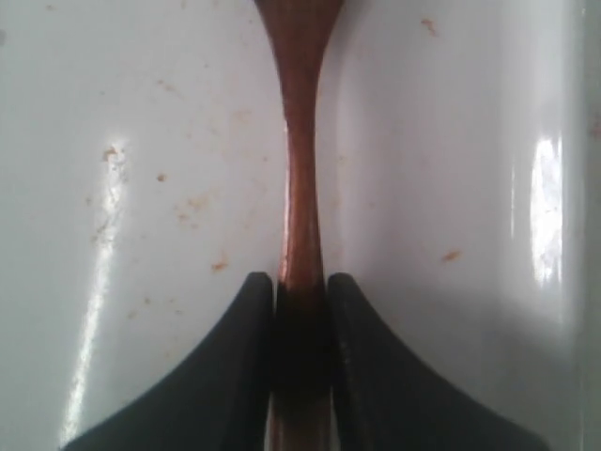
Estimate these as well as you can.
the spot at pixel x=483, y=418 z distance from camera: 6.2 centimetres
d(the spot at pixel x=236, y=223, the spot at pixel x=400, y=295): 4.9 centimetres
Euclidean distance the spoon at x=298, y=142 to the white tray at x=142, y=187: 4.8 centimetres
